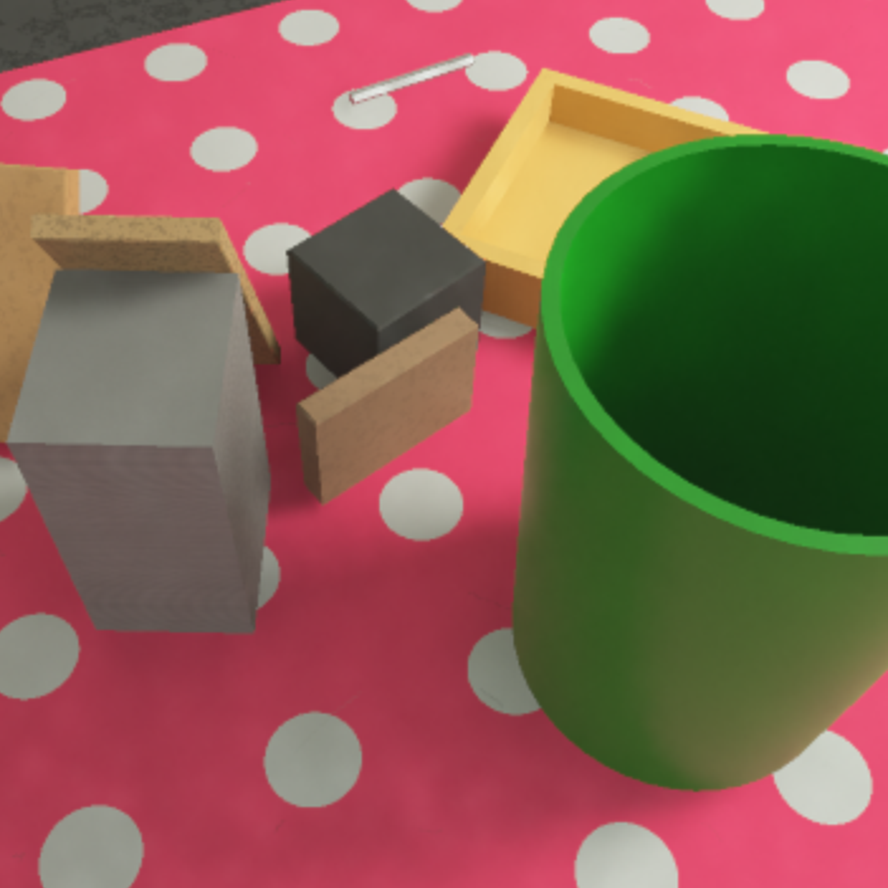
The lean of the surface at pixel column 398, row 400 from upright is 0°.
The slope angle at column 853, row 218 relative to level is 88°.
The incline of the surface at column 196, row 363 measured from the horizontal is 0°.
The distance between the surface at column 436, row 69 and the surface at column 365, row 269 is 6.0 inches.
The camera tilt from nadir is 35°.
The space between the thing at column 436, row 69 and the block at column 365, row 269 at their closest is 3.7 inches.
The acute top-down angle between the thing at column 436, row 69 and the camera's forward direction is 58°.
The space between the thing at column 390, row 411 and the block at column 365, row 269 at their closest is 0.2 inches.
